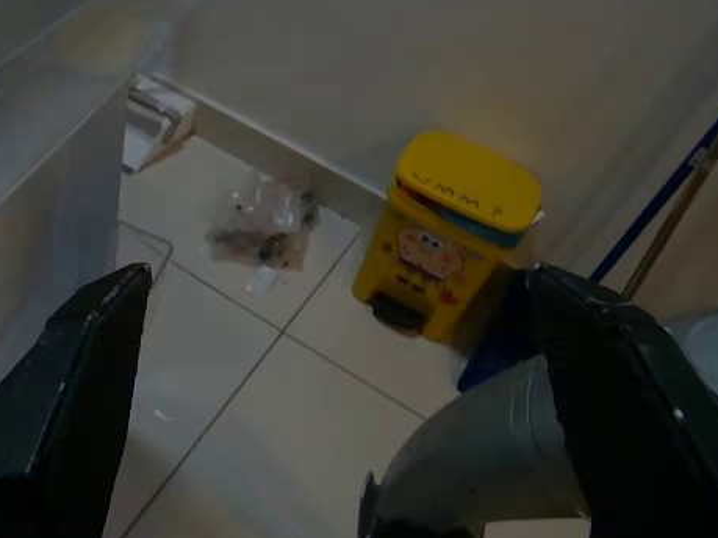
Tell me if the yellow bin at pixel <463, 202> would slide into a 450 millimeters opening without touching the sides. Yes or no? yes
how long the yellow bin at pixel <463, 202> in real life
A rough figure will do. Around 347 millimeters, longest side.
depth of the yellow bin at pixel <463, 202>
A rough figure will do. Around 955 millimeters.
